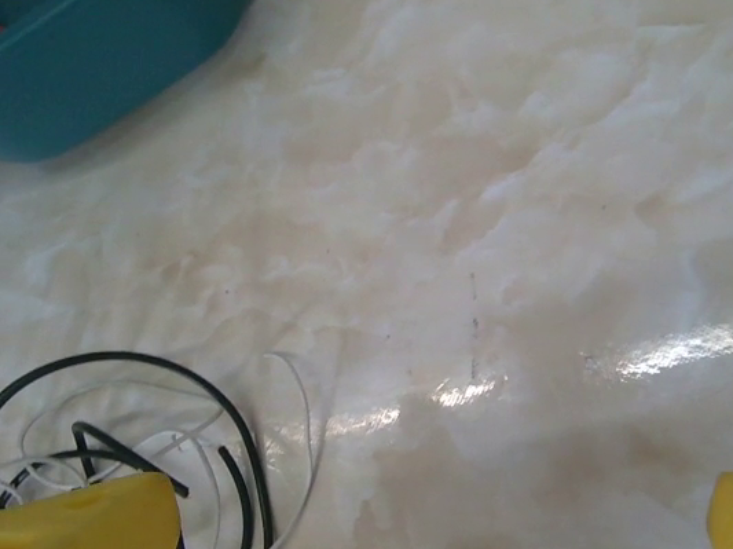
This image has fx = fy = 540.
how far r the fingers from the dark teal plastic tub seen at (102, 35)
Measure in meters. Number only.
0.184
